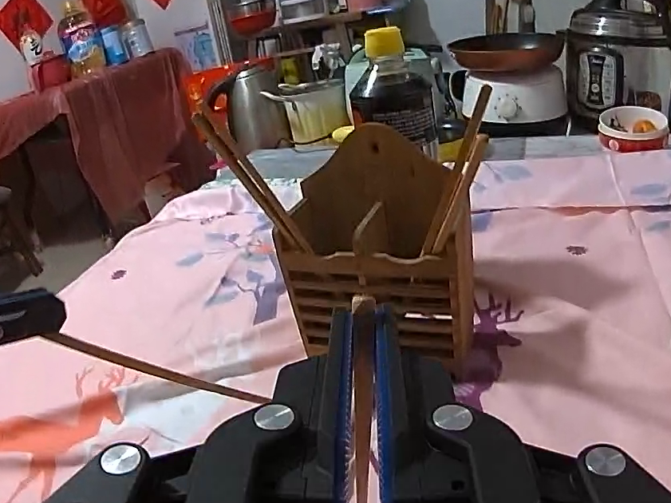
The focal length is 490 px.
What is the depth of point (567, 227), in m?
0.55
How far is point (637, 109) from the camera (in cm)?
74.4
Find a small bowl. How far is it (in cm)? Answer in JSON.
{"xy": [615, 140], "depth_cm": 68.7}
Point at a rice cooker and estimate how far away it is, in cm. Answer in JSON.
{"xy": [620, 53], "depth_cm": 83.2}
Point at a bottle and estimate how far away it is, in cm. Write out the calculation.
Position in the image: (394, 97)
Opposite edges: (350, 97), (432, 90)
Apparent size = √((432 - 350)² + (97 - 90)²) = 82 px
Real size ≈ 7.2 cm
Depth = focal length × real size / apparent size = 490 × 7.2 / 82 = 43.0 cm
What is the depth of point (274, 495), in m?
0.06
